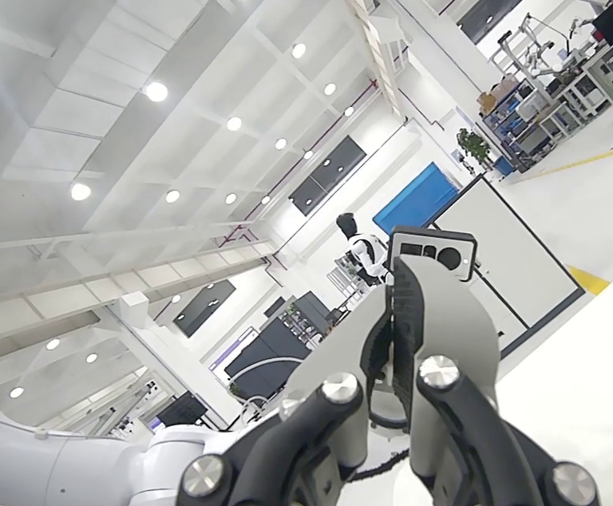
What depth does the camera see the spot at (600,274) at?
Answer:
The scene depth at the spot at (600,274) is 1.95 metres.
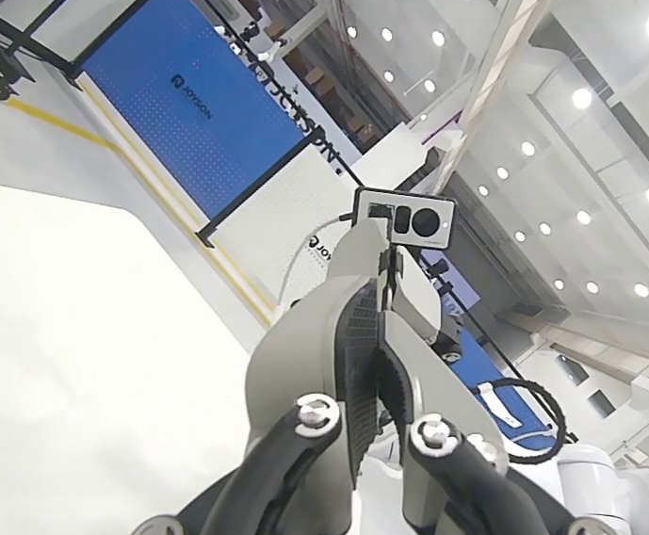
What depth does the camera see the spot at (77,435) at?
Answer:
The scene depth at the spot at (77,435) is 0.34 metres.
